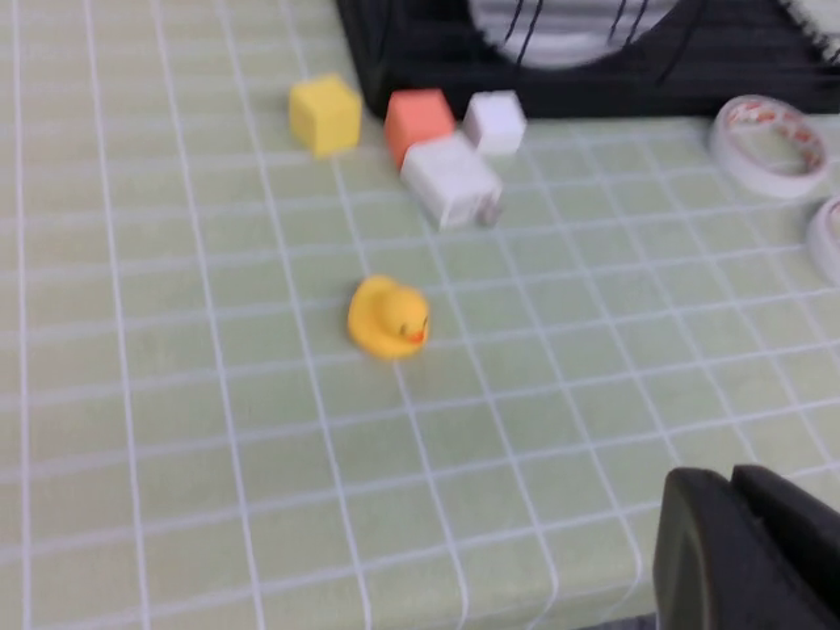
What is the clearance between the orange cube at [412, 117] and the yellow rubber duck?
4.3 inches
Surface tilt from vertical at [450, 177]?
87°
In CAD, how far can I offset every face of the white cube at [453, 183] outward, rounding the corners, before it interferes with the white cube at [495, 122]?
0.9 inches
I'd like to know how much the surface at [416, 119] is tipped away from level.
6°
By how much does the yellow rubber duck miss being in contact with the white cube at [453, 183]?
2.9 inches
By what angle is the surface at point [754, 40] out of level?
1°
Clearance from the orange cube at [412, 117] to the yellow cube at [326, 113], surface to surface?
0.7 inches
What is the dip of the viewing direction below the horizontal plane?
52°
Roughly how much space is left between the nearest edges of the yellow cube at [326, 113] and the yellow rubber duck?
4.7 inches
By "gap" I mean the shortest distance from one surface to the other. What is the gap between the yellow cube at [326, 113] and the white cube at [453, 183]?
1.5 inches
